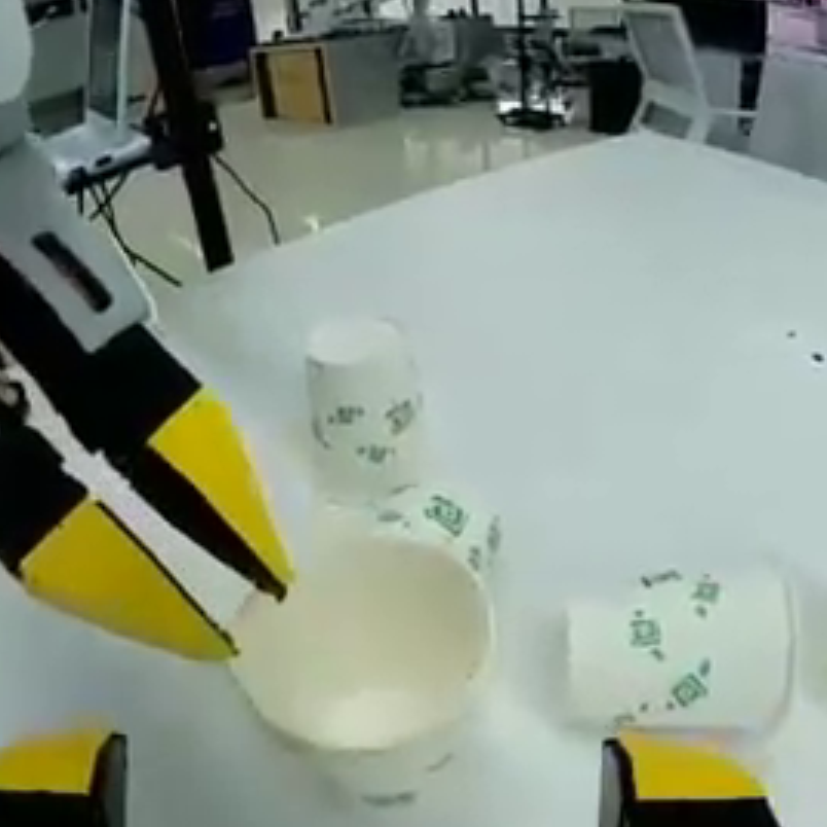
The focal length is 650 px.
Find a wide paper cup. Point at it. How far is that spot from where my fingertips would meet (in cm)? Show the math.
Where the fingertips would meet: pixel (412, 690), depth ≈ 12.8 cm
Wide paper cup: pixel (365, 393), depth ≈ 31.9 cm
Forward = object depth - fingertip depth = 31.9 - 12.8 = 19.1 cm
Right of the fingertips ≈ -0.8 cm
Down from the fingertips ≈ -7.1 cm
Straight-line distance = √(forward² + right² + down²) = √(19.1² + (-0.8)² + (-7.1)²) = 20.4 cm
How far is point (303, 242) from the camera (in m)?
0.678
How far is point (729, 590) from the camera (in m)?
0.198
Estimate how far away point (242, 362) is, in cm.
48.8
